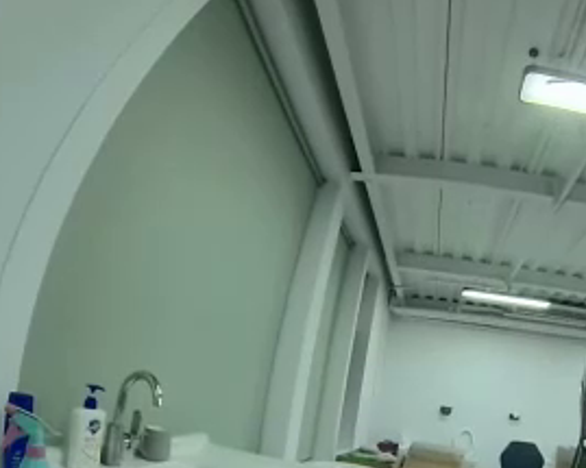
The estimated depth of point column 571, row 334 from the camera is 3.34 meters.
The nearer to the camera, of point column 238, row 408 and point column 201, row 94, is point column 201, row 94.
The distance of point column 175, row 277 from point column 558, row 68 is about 2.23 meters.
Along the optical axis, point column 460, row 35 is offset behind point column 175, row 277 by 0.31 meters.
